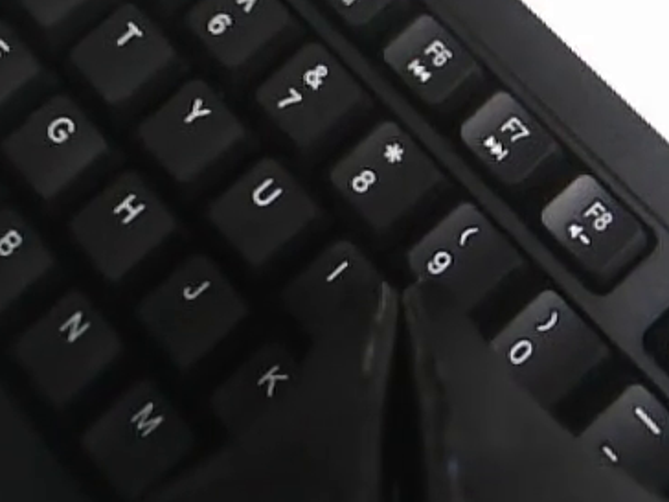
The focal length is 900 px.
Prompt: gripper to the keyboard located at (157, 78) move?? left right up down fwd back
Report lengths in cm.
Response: Left: 4.1 centimeters, then up: 2.9 centimeters, then forward: 5.2 centimeters.

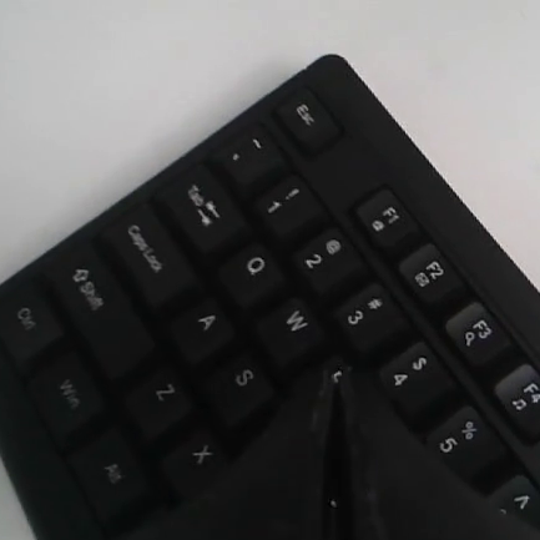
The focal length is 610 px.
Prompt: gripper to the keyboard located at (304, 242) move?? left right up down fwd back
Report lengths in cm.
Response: Left: 0.7 centimeters, then up: 2.4 centimeters, then forward: 5.7 centimeters.

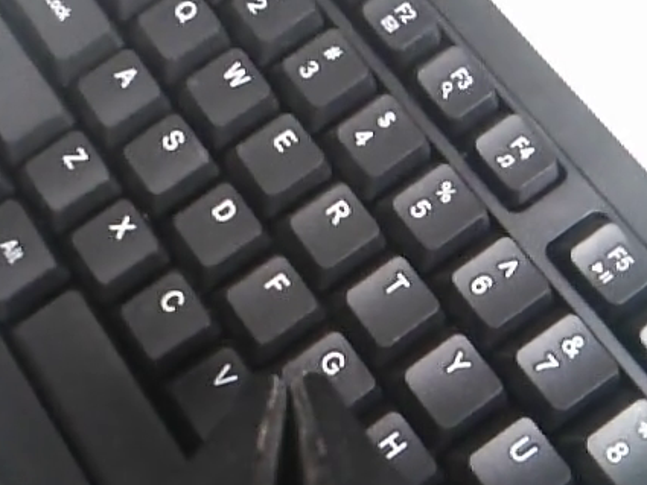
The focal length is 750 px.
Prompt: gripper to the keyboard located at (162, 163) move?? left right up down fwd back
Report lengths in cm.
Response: Left: 2.5 centimeters, then up: 3.7 centimeters, then forward: 5.4 centimeters.

